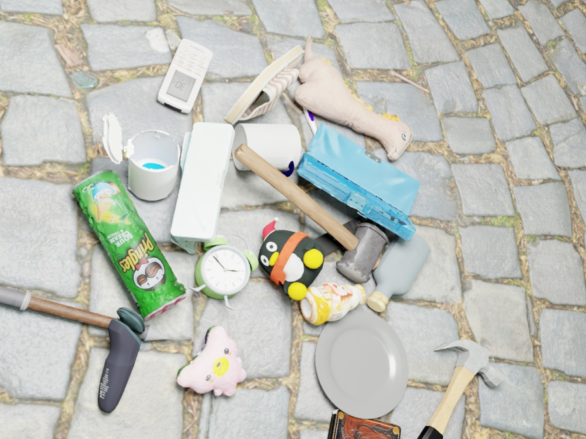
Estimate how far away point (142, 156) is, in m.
0.837
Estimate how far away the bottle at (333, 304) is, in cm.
99.0
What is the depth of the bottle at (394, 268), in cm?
107.0
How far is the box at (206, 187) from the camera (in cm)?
94.4
